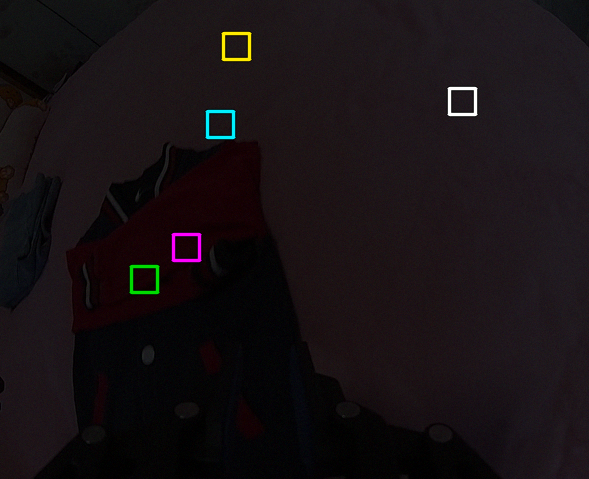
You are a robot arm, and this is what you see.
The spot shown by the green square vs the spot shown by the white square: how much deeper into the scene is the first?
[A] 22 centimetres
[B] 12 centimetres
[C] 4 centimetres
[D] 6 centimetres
[D]
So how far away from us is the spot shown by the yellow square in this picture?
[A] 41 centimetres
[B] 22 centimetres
[A]
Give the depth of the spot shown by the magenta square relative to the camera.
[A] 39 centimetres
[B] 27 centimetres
[B]
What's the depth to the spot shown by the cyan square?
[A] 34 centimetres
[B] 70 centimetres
[A]
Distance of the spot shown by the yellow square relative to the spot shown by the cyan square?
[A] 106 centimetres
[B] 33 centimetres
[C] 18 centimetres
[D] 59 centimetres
[C]
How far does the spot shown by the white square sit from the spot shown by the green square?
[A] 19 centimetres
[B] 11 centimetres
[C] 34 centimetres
[C]
